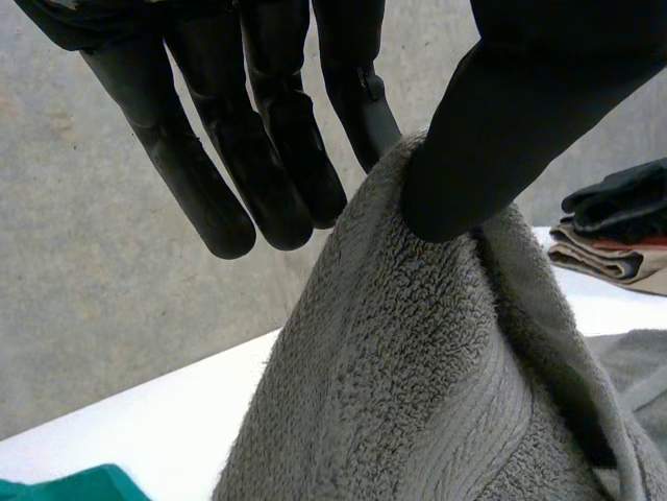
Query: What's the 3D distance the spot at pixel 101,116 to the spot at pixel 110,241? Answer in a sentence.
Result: I'd say 0.181 m.
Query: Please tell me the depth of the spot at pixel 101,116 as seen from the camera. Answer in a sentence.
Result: The depth is 0.579 m.
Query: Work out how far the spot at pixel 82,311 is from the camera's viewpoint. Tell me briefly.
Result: 0.615 m or so.
